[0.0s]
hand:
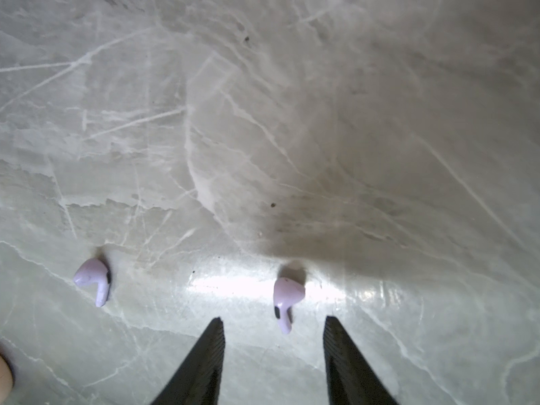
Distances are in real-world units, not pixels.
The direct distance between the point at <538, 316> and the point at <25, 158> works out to 29 cm.
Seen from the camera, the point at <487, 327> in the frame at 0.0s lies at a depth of 11 cm.
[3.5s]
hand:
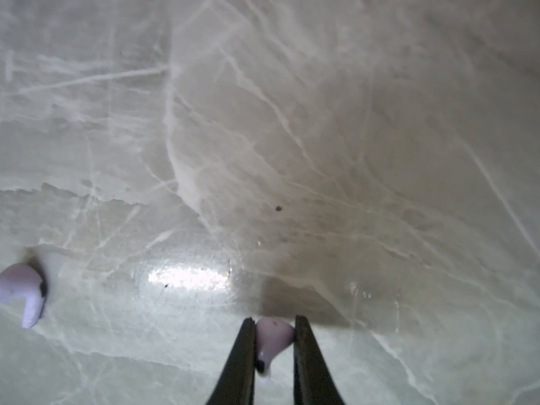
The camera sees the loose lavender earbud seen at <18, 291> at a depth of 10 cm.
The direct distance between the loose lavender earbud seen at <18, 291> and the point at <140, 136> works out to 9 cm.
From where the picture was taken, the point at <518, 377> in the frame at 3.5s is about 10 cm away.
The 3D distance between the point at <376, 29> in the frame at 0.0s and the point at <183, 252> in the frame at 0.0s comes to 14 cm.
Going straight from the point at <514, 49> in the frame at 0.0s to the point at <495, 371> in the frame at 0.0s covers 14 cm.
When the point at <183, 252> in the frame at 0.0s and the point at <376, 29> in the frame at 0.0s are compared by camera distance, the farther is the point at <183, 252> in the frame at 0.0s.
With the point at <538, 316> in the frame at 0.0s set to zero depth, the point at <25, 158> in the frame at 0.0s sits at 4 cm.
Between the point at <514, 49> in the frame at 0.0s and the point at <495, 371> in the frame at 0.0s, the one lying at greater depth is the point at <495, 371> in the frame at 0.0s.
